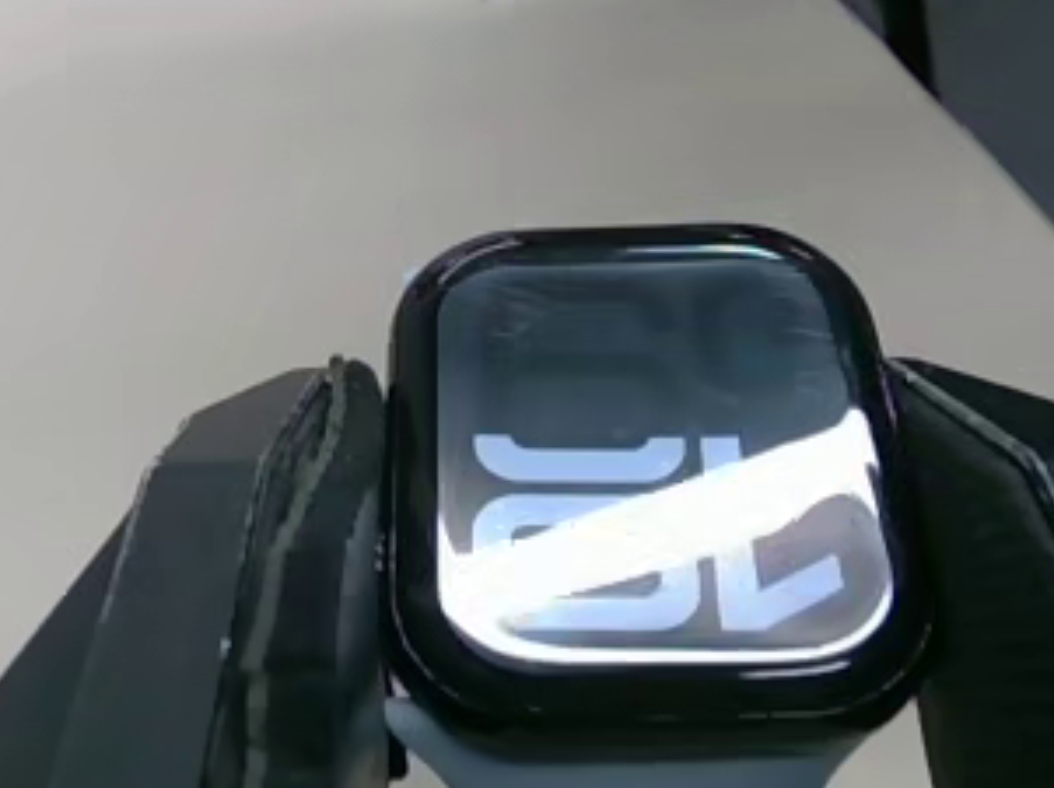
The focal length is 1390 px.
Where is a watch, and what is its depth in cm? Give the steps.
Location: (660, 614)
Edge pixels: (404, 689), (912, 689)
Apparent size = 912 - 404 = 508 px
Actual size: about 3.0 cm
Depth = focal length * actual size / apparent size = 1390 * 3.0 / 508 = 8.2 cm
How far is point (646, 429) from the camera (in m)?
0.09
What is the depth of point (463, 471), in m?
0.09
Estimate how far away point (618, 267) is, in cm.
10.2
